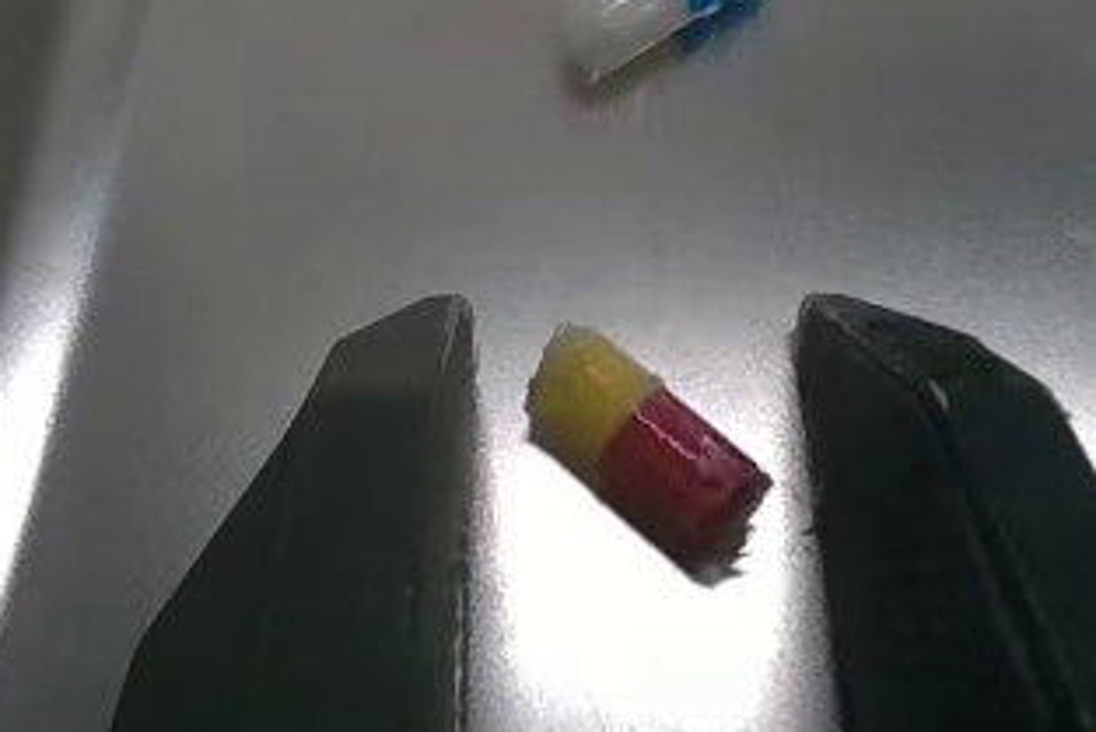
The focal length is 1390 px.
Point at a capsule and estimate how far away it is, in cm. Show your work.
Pixel: (607, 418)
Endpoints: (540, 361), (744, 538)
Span in the image = sqrt((744 - 540)^2 + (538 - 361)^2) = 270 px
Actual span: about 1.9 cm
Distance = focal length * actual span / span in the image = 1390 * 1.9 / 270 = 9.8 cm
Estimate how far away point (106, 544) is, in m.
0.101
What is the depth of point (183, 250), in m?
0.113
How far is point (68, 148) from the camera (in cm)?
11.3
